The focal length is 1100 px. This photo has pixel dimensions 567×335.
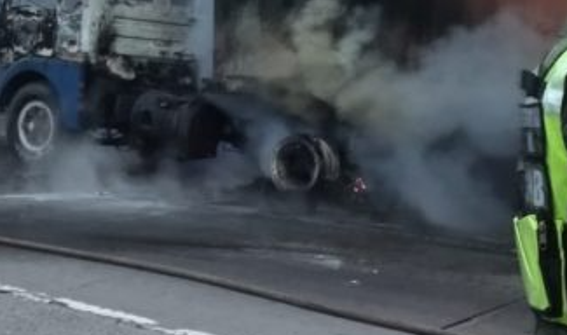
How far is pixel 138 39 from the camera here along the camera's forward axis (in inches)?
405

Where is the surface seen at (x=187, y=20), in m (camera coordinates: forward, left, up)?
(10.70, 0.94, 1.44)

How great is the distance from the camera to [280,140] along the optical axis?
874 cm

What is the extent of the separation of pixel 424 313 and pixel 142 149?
483 centimetres

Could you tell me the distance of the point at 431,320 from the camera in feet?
16.5

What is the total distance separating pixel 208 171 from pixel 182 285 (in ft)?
14.7

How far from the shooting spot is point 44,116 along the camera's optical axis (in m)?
10.4

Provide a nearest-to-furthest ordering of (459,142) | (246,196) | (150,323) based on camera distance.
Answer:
1. (150,323)
2. (459,142)
3. (246,196)

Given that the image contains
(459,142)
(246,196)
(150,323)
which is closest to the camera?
(150,323)

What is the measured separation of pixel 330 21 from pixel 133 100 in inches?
102

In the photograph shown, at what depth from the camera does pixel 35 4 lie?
10395 mm

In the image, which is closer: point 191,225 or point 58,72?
point 191,225

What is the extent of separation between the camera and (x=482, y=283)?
590cm

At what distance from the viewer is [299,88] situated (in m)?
8.29

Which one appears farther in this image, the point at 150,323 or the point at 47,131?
the point at 47,131

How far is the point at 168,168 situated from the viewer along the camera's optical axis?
9.96 meters

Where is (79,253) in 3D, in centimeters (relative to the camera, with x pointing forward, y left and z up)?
(609, 114, -48)

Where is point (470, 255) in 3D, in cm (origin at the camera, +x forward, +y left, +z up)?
(674, -112, -53)

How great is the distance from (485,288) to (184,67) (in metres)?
5.33

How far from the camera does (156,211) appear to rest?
8.31m

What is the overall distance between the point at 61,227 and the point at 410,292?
2.75m

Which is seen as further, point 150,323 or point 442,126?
point 442,126

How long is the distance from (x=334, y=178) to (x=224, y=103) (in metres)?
1.20
